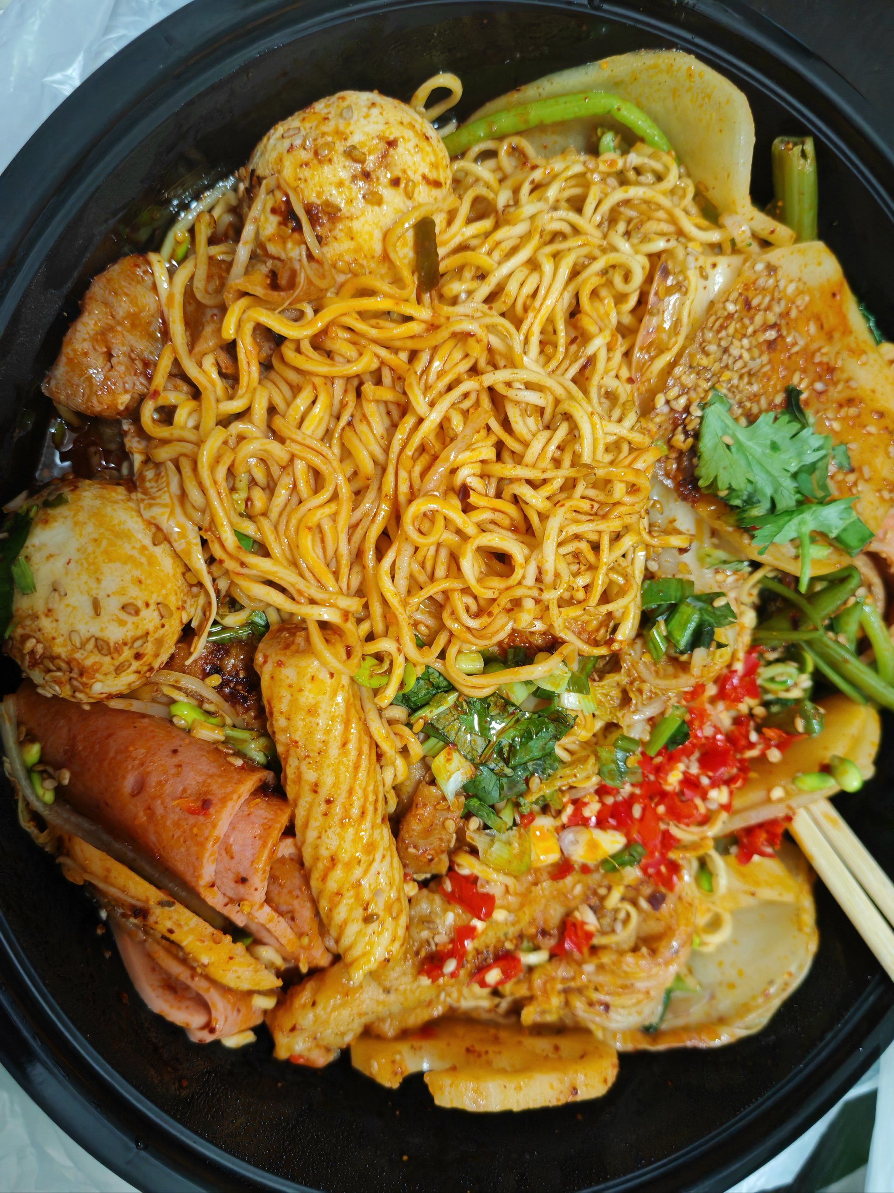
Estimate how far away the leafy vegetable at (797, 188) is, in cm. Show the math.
Edges: (793, 136), (798, 241)
Real size: about 2.3 cm
Size in pixels = sqrt((798 - 793)^2 + (241 - 136)^2) = 105 px
Focal length: about 930 px
Distance from the camera = focal length * real size / size in pixels = 930 * 2.3 / 105 = 20.4 cm
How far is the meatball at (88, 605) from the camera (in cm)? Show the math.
Edges: (88, 480), (88, 703)
Real size: about 3.9 cm
Size in pixels = 703 - 480 = 223 px
Distance from the camera = focal length * real size / size in pixels = 930 * 3.9 / 223 = 16.3 cm
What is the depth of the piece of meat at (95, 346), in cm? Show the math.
Edges: (146, 256), (77, 411)
Real size: about 3.2 cm
Size in pixels = sqrt((146 - 77)^2 + (411 - 256)^2) = 170 px
Distance from the camera = focal length * real size / size in pixels = 930 * 3.2 / 170 = 17.5 cm
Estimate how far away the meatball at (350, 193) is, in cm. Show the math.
Edges: (248, 171), (450, 171)
Real size: about 3.7 cm
Size in pixels = 450 - 248 = 202 px
Distance from the camera = focal length * real size / size in pixels = 930 * 3.7 / 202 = 17.0 cm
